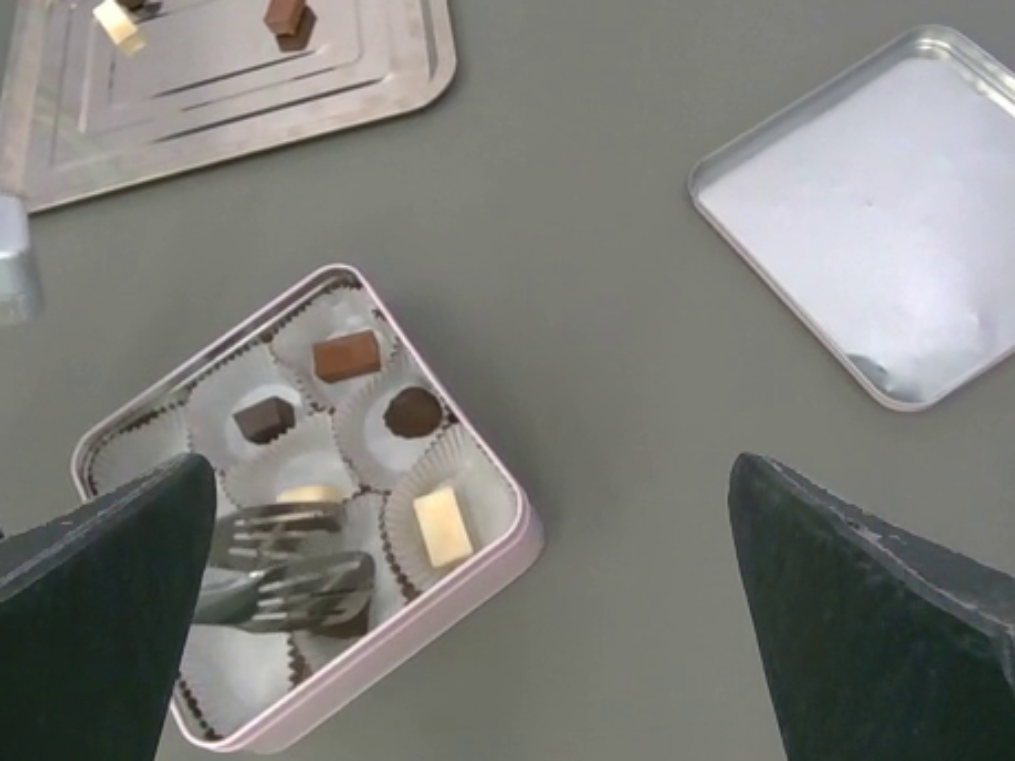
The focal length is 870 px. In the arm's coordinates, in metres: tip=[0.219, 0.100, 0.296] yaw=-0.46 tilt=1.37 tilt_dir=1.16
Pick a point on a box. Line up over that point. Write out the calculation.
Box: pixel (425, 622)
Going straight down, the gripper lands at: (608, 687)
Offset right in the image ~ -0.079 m
Offset up in the image ~ 0.026 m
Image right, in the arm's axes = (cos(yaw), sin(yaw)) = (cos(-0.46), sin(-0.46)) = (0.896, -0.444)
Image up, in the arm's axes = (-sin(yaw), cos(yaw)) = (0.444, 0.896)
Move = offset right * image right + offset up * image up = -0.079 * (0.896, -0.444) + 0.026 * (0.444, 0.896) = (-0.059, 0.058) m
New position = tip + move = (0.219, 0.100) + (-0.059, 0.058) = (0.160, 0.158) m
Length of the move = sqrt((-0.059)**2 + 0.058**2) = 0.083 m
Lined up before moving (within 0.02 m)? 0.083 >= 0.02, so no
